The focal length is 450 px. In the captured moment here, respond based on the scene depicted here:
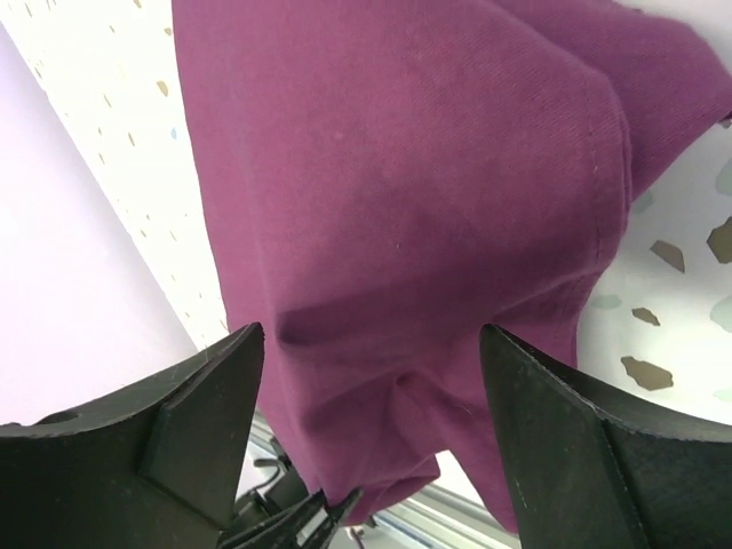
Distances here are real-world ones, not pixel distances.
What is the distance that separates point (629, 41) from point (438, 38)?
0.158 feet

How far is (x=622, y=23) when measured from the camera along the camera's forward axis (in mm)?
110

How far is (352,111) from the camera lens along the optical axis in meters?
0.119

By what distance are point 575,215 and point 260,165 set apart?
0.312 feet

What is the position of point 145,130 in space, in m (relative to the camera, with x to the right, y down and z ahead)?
(-0.214, -0.141, 0.416)

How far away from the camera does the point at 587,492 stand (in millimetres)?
76

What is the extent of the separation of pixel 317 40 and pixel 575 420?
0.350 ft

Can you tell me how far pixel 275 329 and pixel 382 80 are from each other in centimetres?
9.2

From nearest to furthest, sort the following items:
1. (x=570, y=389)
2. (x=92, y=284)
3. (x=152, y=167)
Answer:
(x=570, y=389) → (x=152, y=167) → (x=92, y=284)

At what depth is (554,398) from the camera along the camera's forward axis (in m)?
0.090

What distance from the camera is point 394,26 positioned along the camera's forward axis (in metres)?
0.104

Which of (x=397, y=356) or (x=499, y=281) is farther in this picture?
(x=397, y=356)

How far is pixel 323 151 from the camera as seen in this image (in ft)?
0.421

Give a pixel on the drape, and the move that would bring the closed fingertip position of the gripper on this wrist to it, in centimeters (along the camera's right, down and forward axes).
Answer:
(400, 172), offset (0.8, -4.7, -2.9)

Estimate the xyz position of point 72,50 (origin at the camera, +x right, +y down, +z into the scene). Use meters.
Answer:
(-0.303, -0.231, 0.446)

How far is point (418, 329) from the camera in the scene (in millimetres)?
151

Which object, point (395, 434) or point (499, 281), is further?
point (395, 434)

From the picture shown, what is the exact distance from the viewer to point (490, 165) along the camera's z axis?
11.1cm
